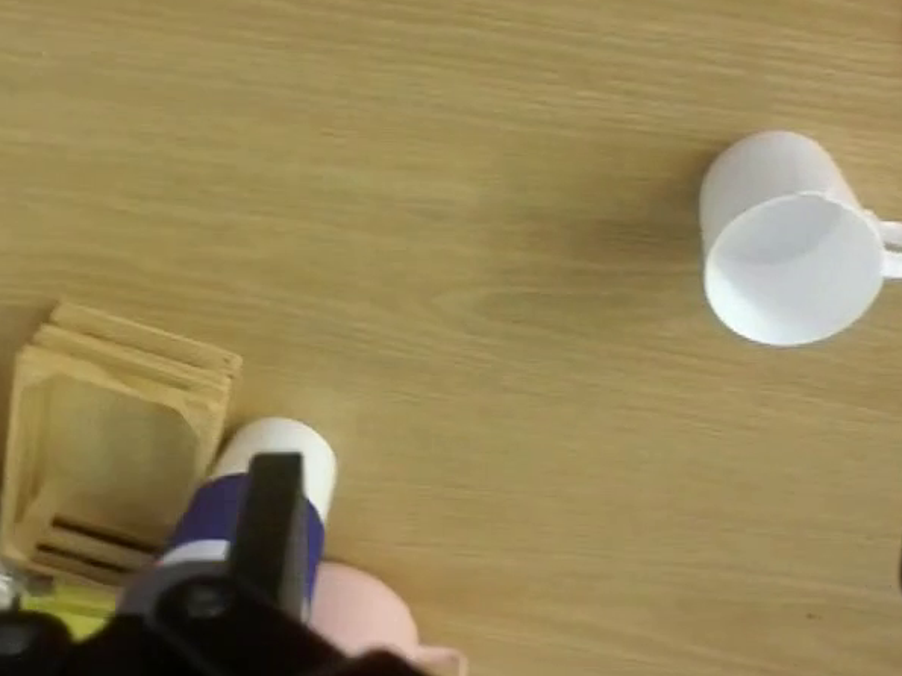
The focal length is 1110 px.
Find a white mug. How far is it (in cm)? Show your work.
Position in the image: (807, 253)
Endpoints: (734, 330), (848, 186)
Span in the image = √((848 - 734)² + (330 - 186)²) = 184 px
Actual span ≈ 7.7 cm
Distance from the camera = focal length × actual span / span in the image = 1110 × 7.7 / 184 = 46.5 cm
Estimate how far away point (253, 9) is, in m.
0.54
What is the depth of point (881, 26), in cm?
50.0
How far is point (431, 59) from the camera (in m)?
0.54
